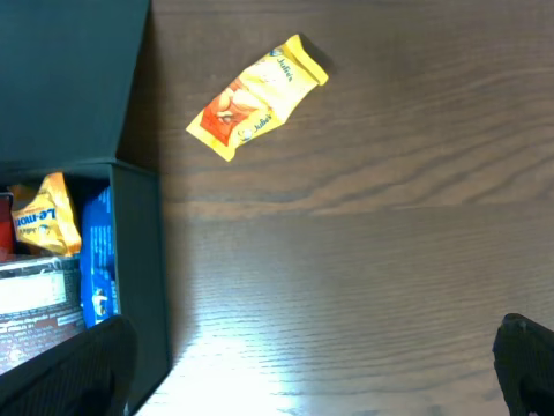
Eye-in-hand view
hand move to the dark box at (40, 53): Left 0.230 m, up 0.058 m and forward 0.266 m
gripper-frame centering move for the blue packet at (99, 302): Left 0.166 m and down 0.118 m
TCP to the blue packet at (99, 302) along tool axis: 0.161 m
